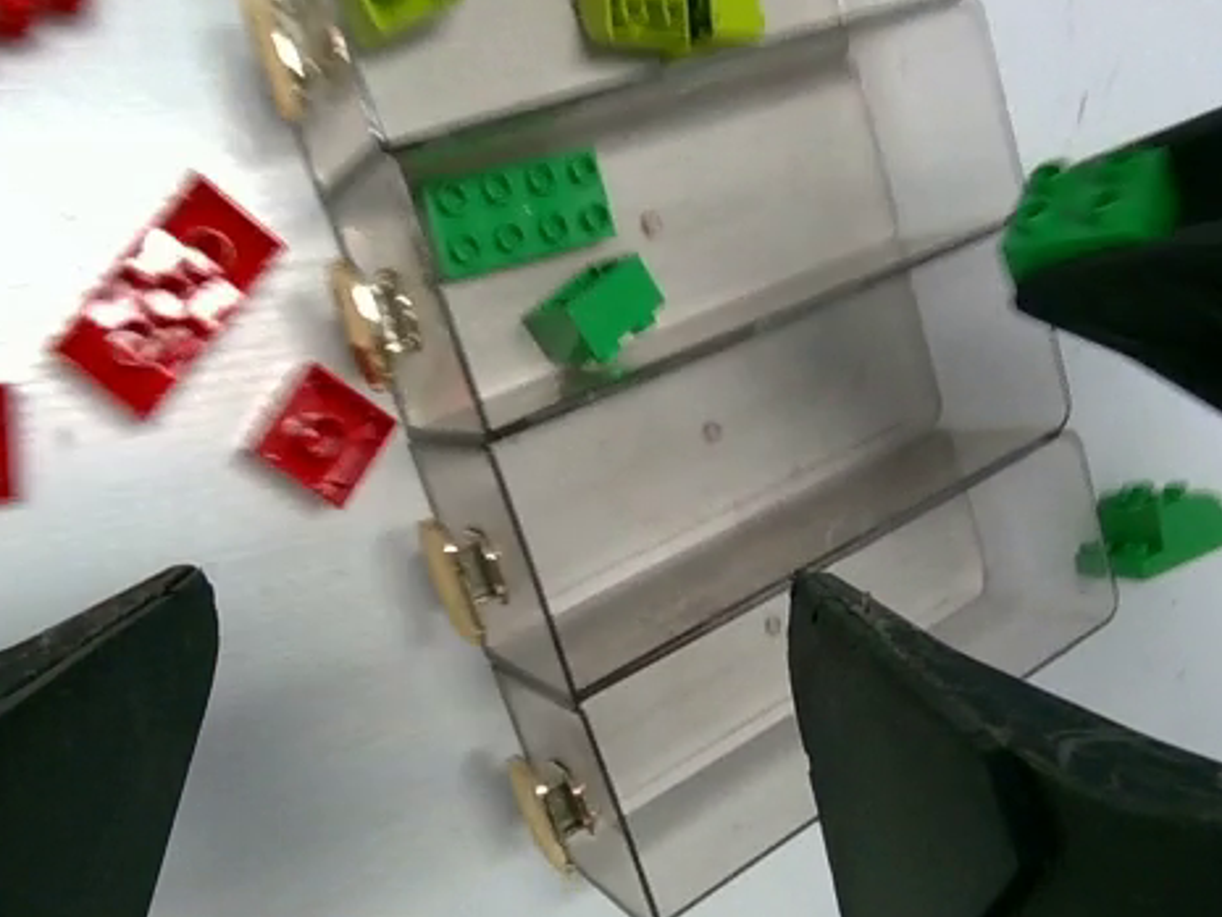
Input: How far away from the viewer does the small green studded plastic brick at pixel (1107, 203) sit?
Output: 0.251 m
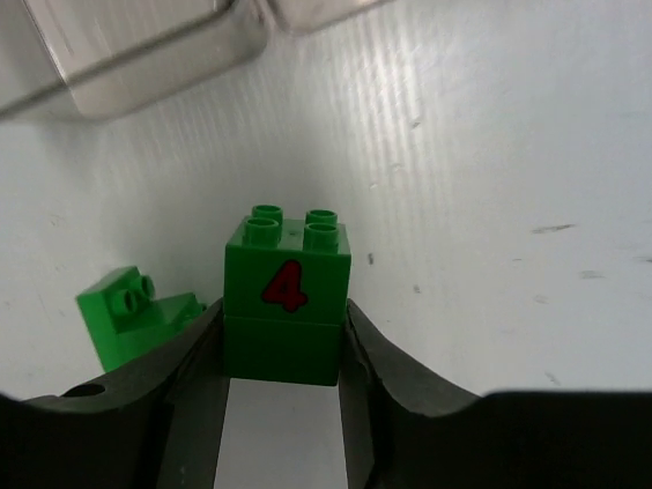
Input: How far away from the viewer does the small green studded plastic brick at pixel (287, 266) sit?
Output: 0.113 m
